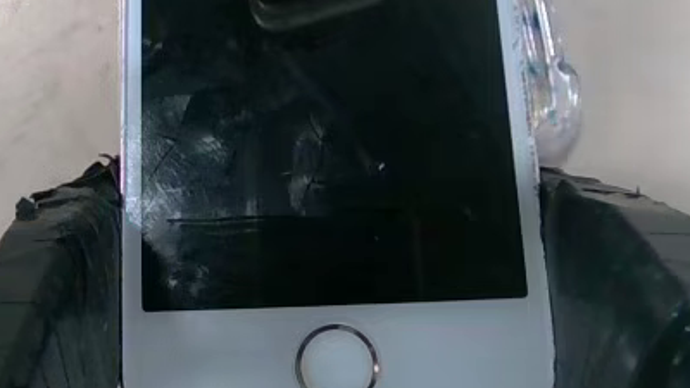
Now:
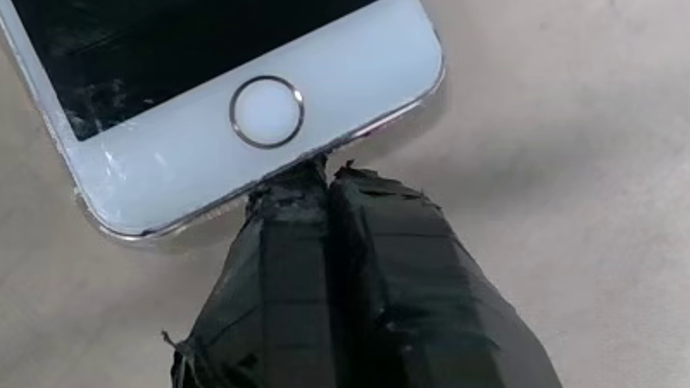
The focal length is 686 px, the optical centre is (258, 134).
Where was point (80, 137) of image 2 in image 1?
moved
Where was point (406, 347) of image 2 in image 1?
on the gripper
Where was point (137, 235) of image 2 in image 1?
moved
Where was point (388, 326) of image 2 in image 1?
on the gripper
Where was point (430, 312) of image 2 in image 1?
on the gripper
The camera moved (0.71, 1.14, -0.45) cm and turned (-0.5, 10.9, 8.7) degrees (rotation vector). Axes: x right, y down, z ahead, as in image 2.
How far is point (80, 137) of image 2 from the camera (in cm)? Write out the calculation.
Same point in image 1: it moved, so can't triangulate
Depth by eye: about 9.6 cm
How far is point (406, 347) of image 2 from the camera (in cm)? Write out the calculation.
Same point in image 1: it moves with the camera, so can't triangulate
Depth by eye: about 6.0 cm
